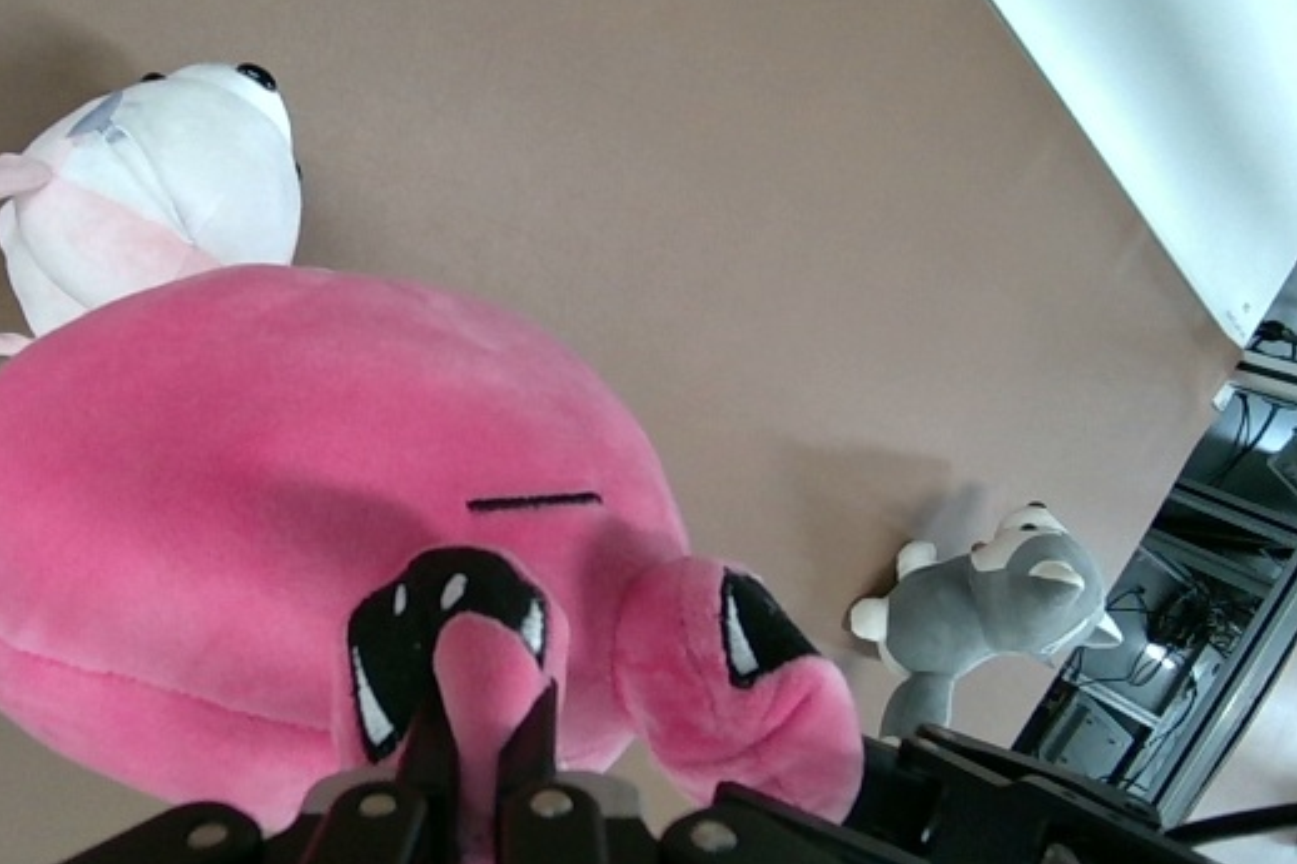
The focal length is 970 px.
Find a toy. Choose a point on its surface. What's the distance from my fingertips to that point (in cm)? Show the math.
Where the fingertips would meet: at (487, 768), depth: about 16.4 cm
Toy: at (1022, 592), depth: about 79.0 cm
Forward = object depth - fingertip depth = 79.0 - 16.4 = 62.6 cm
Right of the fingertips: about 39.8 cm
Down from the fingertips: about 9.4 cm
Distance = sqrt(forward^2 + right^2 + down^2) = sqrt(62.6^2 + 39.8^2 + 9.4^2) = 74.8 cm
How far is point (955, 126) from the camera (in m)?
0.76
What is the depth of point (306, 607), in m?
0.19
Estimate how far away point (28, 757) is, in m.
0.54
